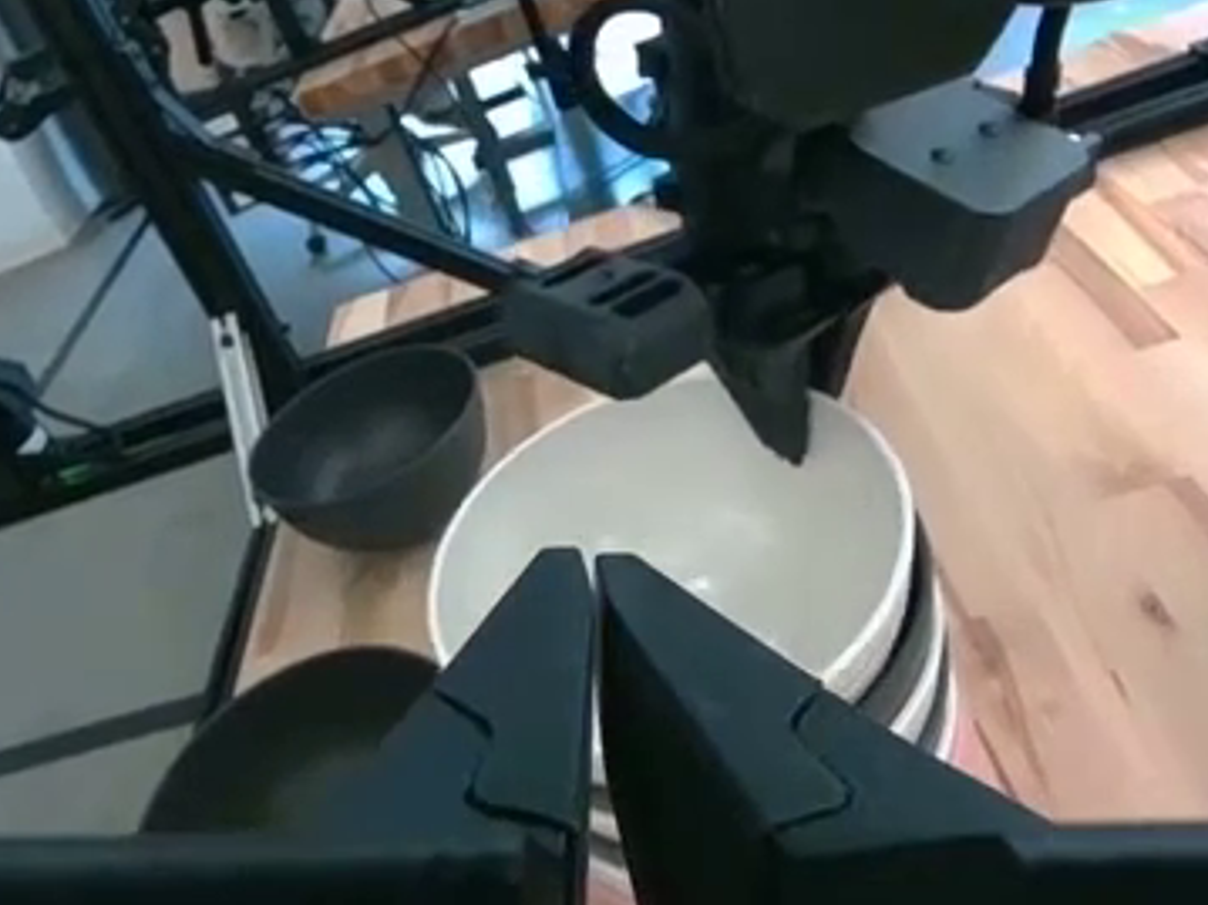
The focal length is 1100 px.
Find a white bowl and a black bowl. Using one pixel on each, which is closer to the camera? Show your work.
White bowl: pixel (644, 479), depth ≈ 41.0 cm
Black bowl: pixel (392, 402), depth ≈ 71.4 cm
Comparison: 41.0 < 71.4
Closer: white bowl
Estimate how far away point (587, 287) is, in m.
0.30
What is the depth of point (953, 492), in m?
0.54
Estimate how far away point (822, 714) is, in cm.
7.2
